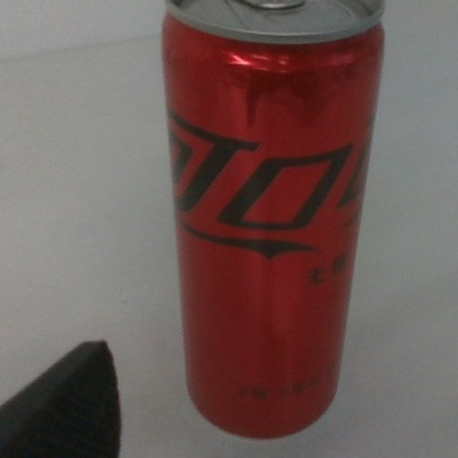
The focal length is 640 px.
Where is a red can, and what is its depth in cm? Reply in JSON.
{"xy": [272, 194], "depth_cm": 15.7}
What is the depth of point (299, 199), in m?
0.161
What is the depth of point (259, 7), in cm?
14.7
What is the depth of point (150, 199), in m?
0.344
